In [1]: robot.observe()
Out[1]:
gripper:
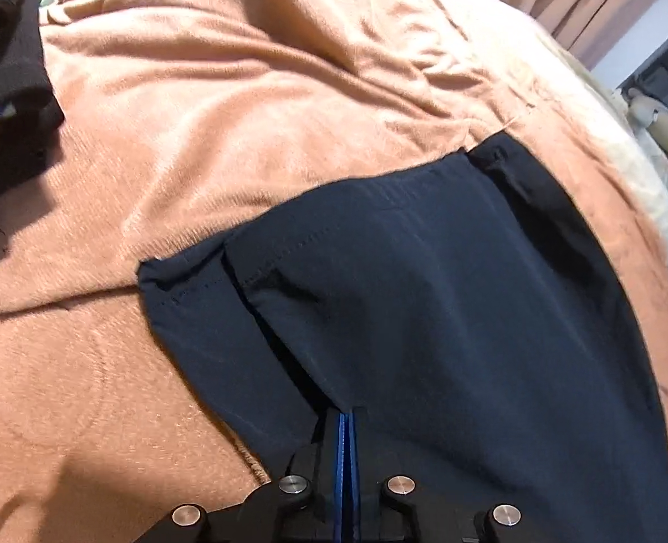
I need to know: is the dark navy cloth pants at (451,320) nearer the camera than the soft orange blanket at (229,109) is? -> yes
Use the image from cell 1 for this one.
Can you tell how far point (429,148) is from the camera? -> 9.4 inches
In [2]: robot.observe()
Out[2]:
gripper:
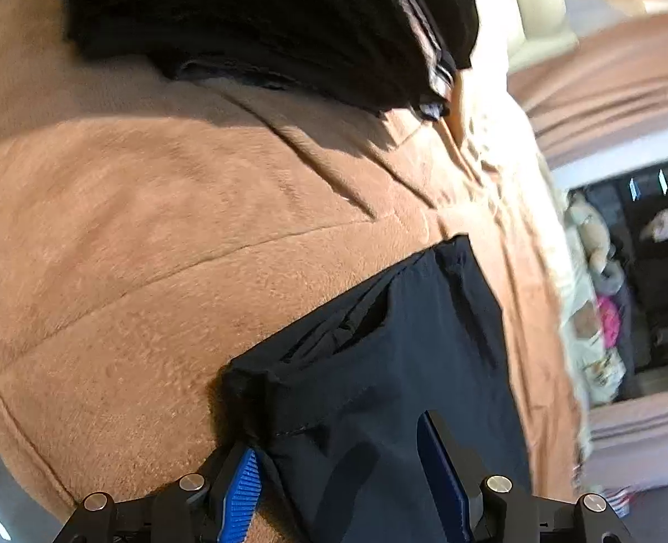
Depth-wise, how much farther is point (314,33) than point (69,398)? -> 2.6 inches
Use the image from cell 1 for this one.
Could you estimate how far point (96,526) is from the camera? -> 2.5 inches
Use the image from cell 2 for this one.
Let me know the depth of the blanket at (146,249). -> 3.9 inches
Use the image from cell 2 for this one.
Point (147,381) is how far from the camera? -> 3.4 inches
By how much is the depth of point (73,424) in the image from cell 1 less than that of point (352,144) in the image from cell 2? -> 6.1 inches
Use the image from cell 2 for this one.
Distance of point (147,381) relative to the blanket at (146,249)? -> 1.6 inches
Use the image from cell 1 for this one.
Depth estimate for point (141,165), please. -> 5.4 inches
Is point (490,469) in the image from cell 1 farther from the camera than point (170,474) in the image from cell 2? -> yes
